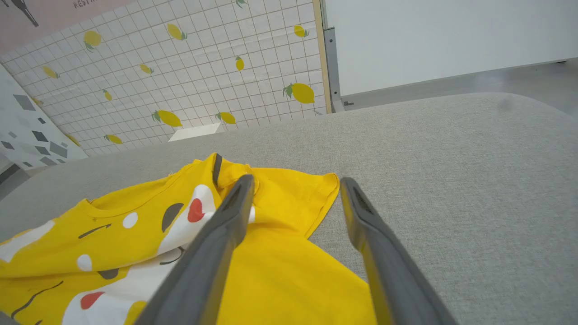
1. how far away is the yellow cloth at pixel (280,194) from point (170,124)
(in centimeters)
94.3 centimeters
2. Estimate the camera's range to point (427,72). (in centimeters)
98.9 centimeters
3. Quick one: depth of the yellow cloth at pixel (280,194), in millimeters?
242 millimeters
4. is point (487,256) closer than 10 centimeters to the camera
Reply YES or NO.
NO
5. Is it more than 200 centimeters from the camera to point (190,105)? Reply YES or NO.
NO
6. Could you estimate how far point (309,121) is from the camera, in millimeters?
398 millimeters
